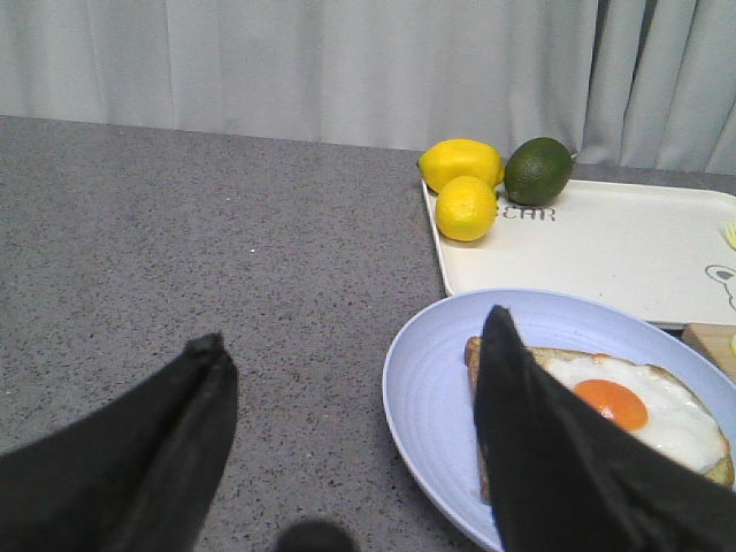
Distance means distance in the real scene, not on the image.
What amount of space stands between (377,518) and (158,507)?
0.780 feet

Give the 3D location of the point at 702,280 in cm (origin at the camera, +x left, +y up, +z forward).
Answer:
(-30.5, -2.7, 52.1)

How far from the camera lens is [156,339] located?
39.0cm

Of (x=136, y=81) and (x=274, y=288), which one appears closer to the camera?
(x=274, y=288)

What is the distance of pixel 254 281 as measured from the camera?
45.9cm

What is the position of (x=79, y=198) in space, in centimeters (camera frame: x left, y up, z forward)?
(28.0, 5.1, 55.1)

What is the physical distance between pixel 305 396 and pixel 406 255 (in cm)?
19.3

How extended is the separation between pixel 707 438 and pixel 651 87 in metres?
0.524

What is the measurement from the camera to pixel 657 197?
2.199 feet

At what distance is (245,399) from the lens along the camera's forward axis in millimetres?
351

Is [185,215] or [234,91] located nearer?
[185,215]

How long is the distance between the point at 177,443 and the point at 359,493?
0.794ft

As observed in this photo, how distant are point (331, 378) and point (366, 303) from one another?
8.9 centimetres

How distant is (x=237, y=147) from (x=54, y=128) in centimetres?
22.3

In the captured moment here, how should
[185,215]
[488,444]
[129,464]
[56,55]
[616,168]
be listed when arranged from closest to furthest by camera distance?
[129,464]
[488,444]
[185,215]
[56,55]
[616,168]

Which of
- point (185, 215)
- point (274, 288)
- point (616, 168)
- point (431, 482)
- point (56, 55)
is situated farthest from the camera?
point (616, 168)

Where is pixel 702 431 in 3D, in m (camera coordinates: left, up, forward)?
(-0.185, -0.101, 0.316)

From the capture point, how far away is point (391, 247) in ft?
1.719

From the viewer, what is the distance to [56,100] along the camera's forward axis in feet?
2.303

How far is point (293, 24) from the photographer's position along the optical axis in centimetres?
66.2

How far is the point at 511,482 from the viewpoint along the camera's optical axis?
9.8cm

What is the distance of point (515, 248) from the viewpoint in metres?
0.543
